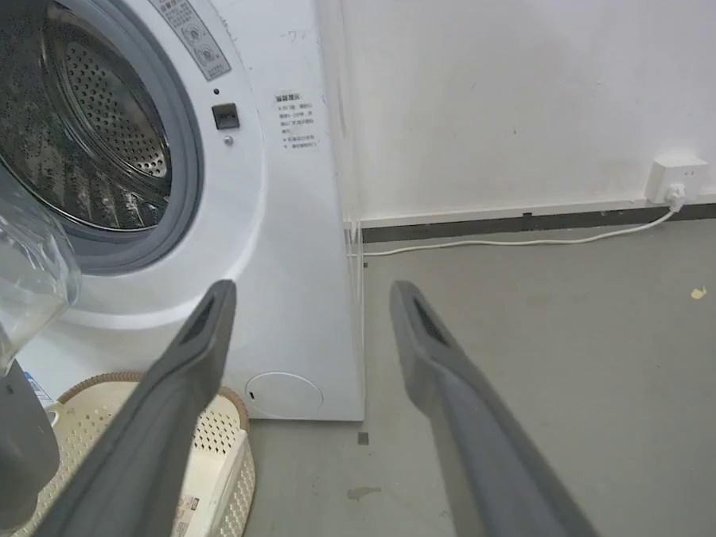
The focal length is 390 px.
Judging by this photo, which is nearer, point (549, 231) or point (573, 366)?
point (573, 366)

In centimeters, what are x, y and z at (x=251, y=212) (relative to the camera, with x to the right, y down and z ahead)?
(-11.3, -5.9, 40.3)

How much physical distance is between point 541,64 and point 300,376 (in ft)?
2.501

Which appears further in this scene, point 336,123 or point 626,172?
point 626,172

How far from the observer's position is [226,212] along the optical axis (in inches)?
15.95

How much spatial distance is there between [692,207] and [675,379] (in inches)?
21.34

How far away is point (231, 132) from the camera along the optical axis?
35.6cm

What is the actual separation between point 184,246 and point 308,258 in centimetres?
14.9

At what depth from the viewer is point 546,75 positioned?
32.46 inches

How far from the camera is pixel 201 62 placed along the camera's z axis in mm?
320

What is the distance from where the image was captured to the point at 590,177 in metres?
0.949

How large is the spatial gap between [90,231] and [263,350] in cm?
27.5

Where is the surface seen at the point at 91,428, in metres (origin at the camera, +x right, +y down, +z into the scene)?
(-0.404, 0.244, 0.531)

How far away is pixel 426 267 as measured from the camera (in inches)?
37.42

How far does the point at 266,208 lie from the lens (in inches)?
15.01

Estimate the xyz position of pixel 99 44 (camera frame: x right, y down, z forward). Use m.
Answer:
(-0.240, -0.211, 0.327)

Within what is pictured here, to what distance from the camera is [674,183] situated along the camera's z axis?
0.938 metres

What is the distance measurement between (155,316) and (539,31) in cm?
85.6

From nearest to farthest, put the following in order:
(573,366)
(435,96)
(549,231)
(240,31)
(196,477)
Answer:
(240,31)
(196,477)
(573,366)
(435,96)
(549,231)

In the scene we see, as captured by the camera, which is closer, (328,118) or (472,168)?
(328,118)

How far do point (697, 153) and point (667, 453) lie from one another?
699mm

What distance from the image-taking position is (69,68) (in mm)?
344

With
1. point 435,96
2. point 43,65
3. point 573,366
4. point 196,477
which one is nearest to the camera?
point 43,65
